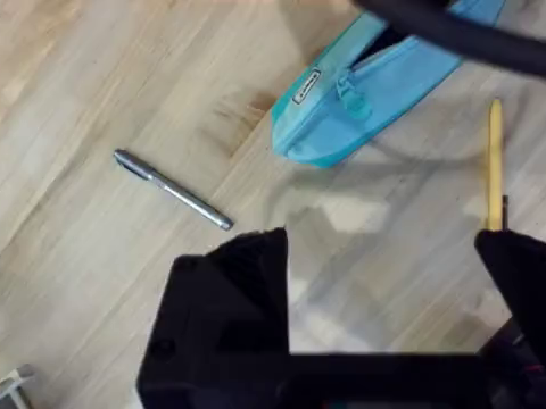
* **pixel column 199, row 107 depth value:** 41.4 centimeters.
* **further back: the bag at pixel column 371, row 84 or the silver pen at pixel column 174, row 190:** The silver pen.
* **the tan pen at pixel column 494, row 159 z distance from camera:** 35.0 centimeters.
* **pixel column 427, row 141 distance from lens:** 36.8 centimeters.
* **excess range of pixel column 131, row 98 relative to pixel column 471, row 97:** 7.0 centimeters.
